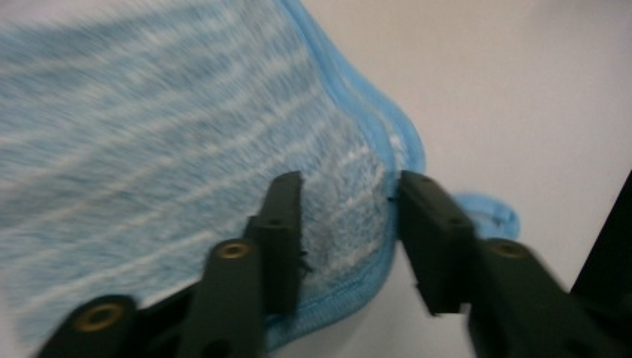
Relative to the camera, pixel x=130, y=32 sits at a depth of 13 cm.
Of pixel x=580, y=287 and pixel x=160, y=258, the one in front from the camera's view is pixel x=160, y=258.
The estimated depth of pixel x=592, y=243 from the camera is 14 cm.
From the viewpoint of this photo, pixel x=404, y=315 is 12 cm away.
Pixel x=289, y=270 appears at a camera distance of 7 cm.
